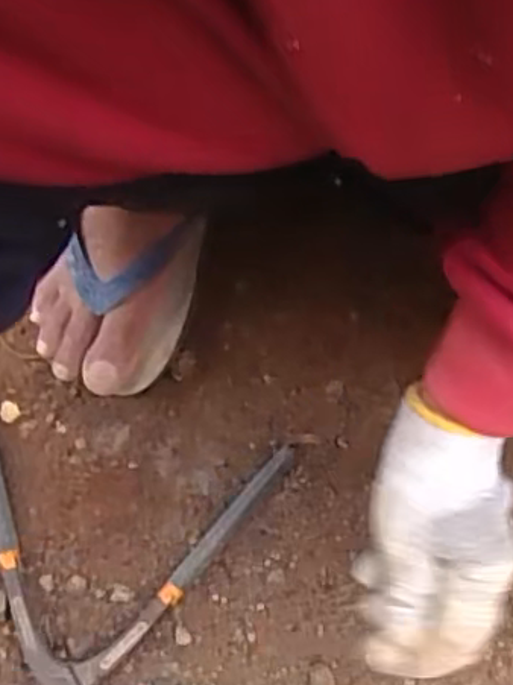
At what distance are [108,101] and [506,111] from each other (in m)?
0.112

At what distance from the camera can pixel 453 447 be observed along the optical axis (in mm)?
401

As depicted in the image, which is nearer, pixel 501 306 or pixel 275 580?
pixel 501 306

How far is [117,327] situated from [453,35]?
0.354 metres

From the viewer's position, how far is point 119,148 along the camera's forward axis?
0.864 ft

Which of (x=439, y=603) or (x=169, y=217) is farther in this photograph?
(x=169, y=217)

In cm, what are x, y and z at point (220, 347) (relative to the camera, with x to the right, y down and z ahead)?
(-2.3, 0.3, 57.0)

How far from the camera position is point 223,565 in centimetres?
53.9

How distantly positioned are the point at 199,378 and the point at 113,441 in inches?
2.70

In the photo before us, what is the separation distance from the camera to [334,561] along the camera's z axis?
536 mm

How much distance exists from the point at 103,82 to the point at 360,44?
0.074 metres

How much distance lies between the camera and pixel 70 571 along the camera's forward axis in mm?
535

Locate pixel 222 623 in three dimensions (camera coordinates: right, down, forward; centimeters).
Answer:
(-2.2, 17.7, 53.1)

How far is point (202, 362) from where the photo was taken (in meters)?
0.565

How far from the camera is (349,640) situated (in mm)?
528

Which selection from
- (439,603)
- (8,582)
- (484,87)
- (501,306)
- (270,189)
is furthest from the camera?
(270,189)

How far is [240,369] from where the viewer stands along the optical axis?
56.7cm

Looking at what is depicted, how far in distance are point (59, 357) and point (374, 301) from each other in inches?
8.29

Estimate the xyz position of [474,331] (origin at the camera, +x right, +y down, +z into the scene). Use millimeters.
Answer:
(98, -5, 385)

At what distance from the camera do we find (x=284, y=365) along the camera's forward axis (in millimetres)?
571

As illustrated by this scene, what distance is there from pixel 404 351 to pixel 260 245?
12.2 cm

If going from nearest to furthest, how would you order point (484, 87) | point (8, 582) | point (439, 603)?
point (484, 87), point (439, 603), point (8, 582)

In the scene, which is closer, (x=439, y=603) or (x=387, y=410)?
(x=439, y=603)
